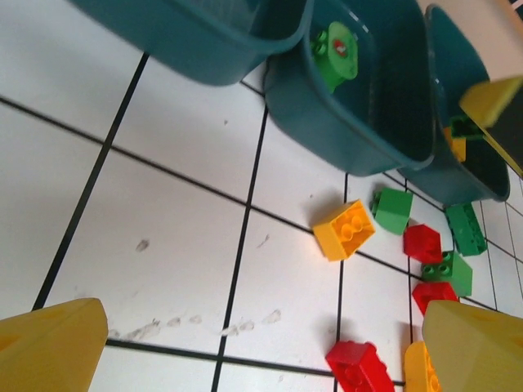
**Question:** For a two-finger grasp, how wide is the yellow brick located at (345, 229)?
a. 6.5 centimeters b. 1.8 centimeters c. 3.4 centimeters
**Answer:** c

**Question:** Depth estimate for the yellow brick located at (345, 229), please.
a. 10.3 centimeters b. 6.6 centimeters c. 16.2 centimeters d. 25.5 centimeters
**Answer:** d

